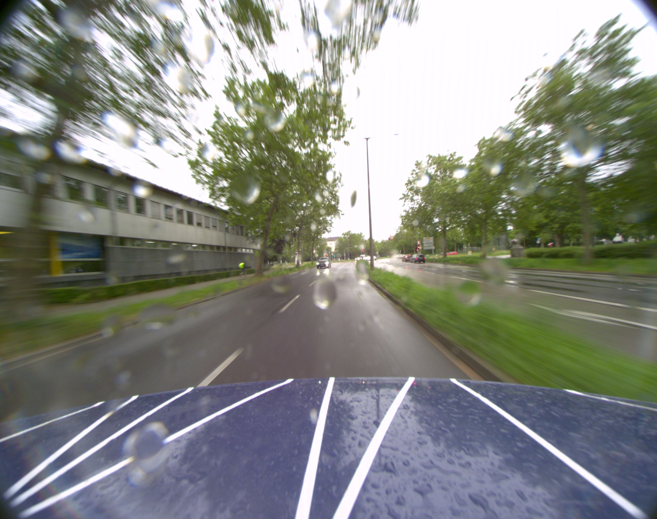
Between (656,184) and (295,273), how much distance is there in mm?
26286

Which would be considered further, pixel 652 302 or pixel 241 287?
pixel 241 287

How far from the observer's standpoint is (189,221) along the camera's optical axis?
2640 centimetres

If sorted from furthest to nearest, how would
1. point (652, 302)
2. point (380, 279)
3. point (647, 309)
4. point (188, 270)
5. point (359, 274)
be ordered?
point (188, 270) → point (359, 274) → point (380, 279) → point (652, 302) → point (647, 309)

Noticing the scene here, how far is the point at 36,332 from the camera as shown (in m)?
5.03

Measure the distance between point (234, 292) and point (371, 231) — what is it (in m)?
11.5

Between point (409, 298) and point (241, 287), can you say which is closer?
point (409, 298)

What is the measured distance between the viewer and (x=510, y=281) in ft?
39.1

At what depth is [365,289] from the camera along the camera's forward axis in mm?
11366

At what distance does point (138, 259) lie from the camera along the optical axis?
19812 millimetres

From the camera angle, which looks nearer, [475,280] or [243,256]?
[475,280]

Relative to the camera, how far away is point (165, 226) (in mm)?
22236

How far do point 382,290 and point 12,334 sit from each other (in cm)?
1006

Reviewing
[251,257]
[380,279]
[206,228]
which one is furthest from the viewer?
[251,257]

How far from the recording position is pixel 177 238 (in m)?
23.6

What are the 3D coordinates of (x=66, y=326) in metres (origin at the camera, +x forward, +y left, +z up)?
(5.90, 6.39, -1.63)

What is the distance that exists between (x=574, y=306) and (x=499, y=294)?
7.26 ft

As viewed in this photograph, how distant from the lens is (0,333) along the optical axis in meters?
4.72

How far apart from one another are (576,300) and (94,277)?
83.1ft

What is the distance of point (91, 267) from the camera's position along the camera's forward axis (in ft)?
62.6

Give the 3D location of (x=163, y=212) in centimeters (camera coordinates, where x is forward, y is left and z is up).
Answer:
(2206, 1519, 433)

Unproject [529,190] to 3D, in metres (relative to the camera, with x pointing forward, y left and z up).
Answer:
(19.69, -17.13, 5.86)

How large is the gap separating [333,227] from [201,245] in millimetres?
21577
